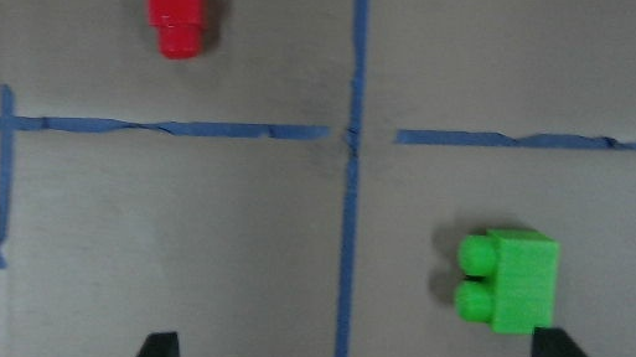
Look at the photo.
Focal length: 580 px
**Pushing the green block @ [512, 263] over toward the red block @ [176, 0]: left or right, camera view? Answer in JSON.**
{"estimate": "left"}

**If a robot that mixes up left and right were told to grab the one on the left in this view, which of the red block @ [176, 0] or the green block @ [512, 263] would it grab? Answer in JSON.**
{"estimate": "the green block"}

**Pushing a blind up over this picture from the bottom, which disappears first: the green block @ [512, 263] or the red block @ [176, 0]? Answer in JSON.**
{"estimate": "the green block"}

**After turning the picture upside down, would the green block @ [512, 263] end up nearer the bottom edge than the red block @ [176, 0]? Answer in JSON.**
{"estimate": "no"}

